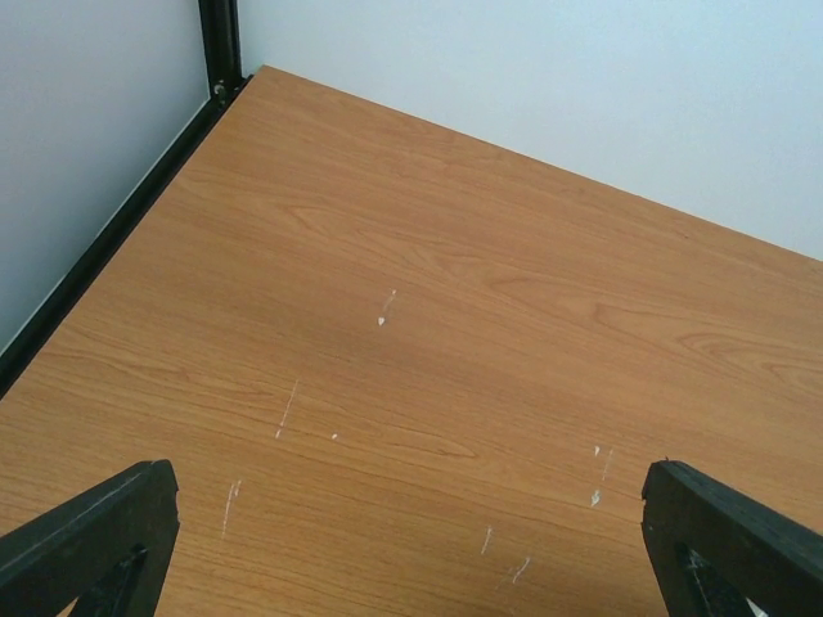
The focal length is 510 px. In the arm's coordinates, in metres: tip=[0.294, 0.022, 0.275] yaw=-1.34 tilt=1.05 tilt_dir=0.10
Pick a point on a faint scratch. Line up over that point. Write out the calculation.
Faint scratch: pixel (296, 379)
Spot straight below the gripper: (312, 601)
Error right in the picture ~ -0.027 m
Error up in the picture ~ 0.147 m
Picture right, in the arm's axes = (cos(yaw), sin(yaw)) = (cos(-1.34), sin(-1.34)) = (0.229, -0.973)
Picture up, in the arm's axes = (-sin(yaw), cos(yaw)) = (0.973, 0.229)
Move = error right * picture right + error up * picture up = -0.027 * (0.229, -0.973) + 0.147 * (0.973, 0.229) = (0.137, 0.060) m
Target = tip + move = (0.294, 0.022) + (0.137, 0.060) = (0.431, 0.082) m
Distance to move = sqrt(0.137**2 + 0.060**2) = 0.150 m
Lined up before moving (within 0.02 m)? 0.150 >= 0.02, so no
